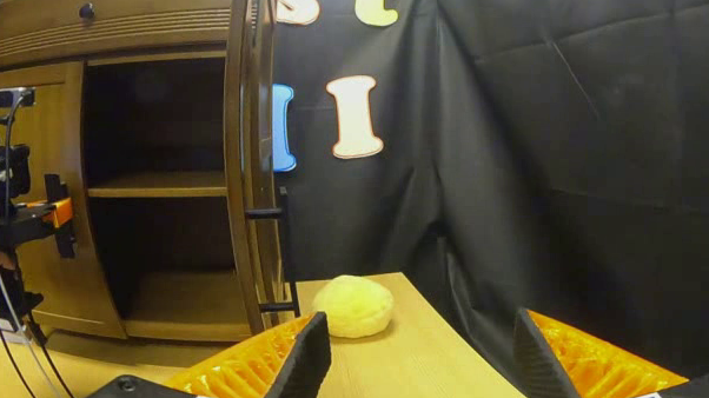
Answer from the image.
What distance separates the wooden table at [393, 397] from the wooden shoe cabinet at [136, 20]? -> 0.786 meters.
Seen from the camera, which is farther off, the wooden table at [393, 397] or the wooden shoe cabinet at [136, 20]? -> The wooden table.
checking depth order, the surface at [476, 180] or the surface at [422, 141] nearer the camera? -> The surface at [476, 180].
Tell me the distance from the viewpoint to the surface at [322, 209]. -> 1.376 meters.
How far does the surface at [457, 112] lie from the point of view of this shot? -> 1.151 meters.
Which is at a greater distance from the camera, the surface at [273, 60] or the surface at [509, 94]? -> The surface at [273, 60].
